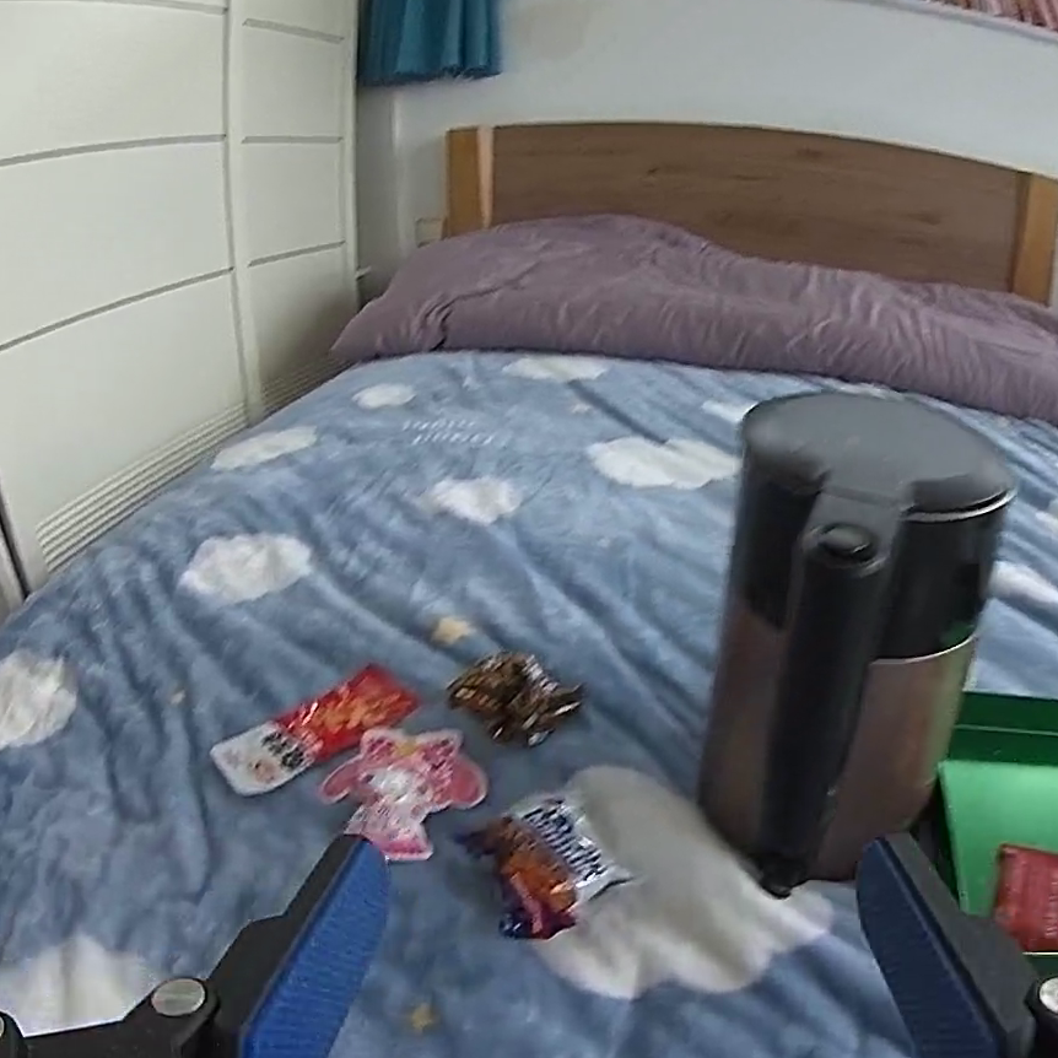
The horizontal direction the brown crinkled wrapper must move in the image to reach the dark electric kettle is right.
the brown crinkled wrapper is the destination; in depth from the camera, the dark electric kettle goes farther
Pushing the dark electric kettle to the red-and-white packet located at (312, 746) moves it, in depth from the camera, farther
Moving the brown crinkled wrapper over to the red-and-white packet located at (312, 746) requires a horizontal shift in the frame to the left.
